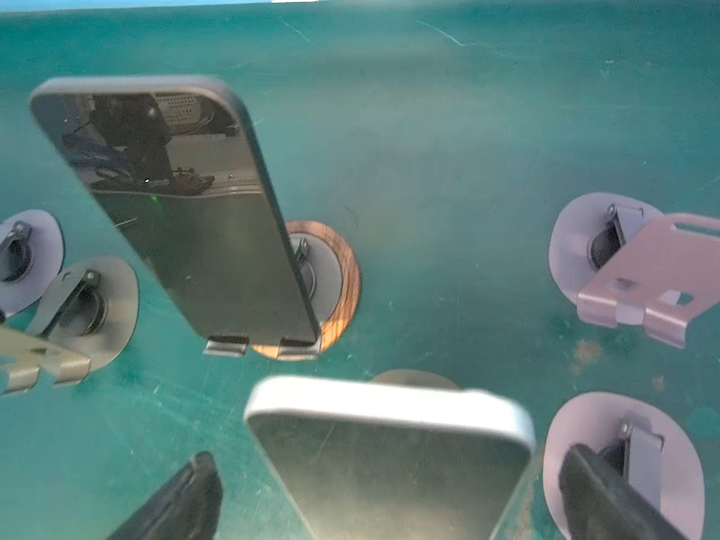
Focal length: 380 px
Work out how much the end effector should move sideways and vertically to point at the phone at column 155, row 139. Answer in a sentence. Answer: You'd go 7.3 centimeters to the left and 6.2 centimeters up.
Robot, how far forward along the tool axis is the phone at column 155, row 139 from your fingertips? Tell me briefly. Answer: 6.6 centimeters from the fingertips.
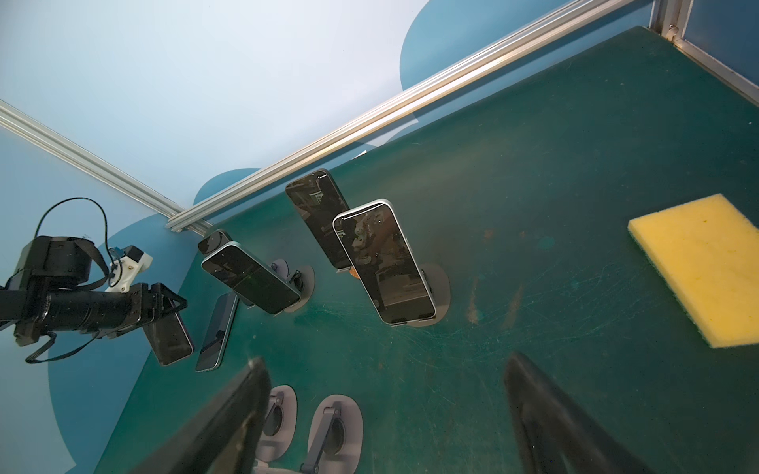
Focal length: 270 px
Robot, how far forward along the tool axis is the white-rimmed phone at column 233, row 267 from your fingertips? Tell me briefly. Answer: 26.2 centimeters from the fingertips.
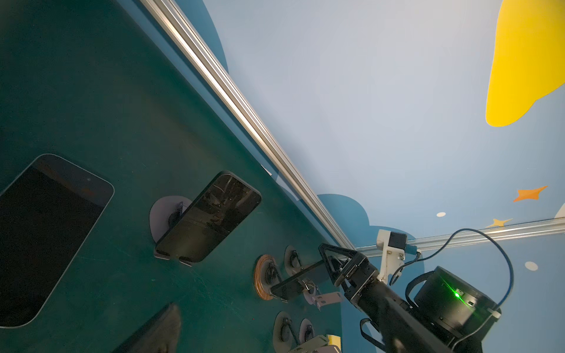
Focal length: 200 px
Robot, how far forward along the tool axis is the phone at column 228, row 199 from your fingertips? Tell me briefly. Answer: 15.7 centimeters from the fingertips.
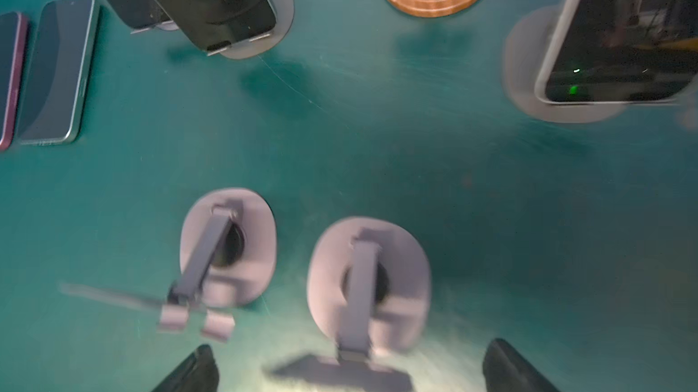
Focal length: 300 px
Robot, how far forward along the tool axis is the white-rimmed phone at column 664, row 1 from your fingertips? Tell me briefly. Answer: 8.2 centimeters from the fingertips.
